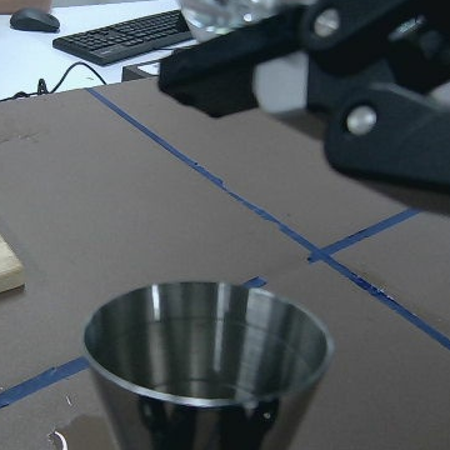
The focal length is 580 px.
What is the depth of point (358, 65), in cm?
9.9
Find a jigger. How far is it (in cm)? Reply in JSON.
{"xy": [208, 368], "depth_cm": 15.8}
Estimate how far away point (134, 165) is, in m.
0.605
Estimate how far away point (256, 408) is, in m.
0.111
